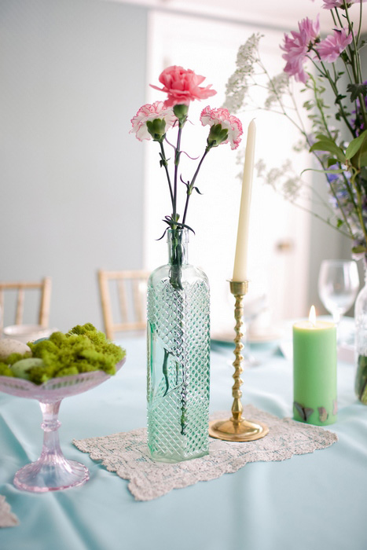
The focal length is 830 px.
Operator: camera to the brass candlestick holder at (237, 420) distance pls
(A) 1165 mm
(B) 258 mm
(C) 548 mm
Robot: A
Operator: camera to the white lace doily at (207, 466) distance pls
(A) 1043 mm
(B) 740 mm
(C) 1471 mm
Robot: A
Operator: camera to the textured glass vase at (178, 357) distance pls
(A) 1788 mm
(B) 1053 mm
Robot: B
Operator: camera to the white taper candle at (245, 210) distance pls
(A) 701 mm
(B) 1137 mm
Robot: B
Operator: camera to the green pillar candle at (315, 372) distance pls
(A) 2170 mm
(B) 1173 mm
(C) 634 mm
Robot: B
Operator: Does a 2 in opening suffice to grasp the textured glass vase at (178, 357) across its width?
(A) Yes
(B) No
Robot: B
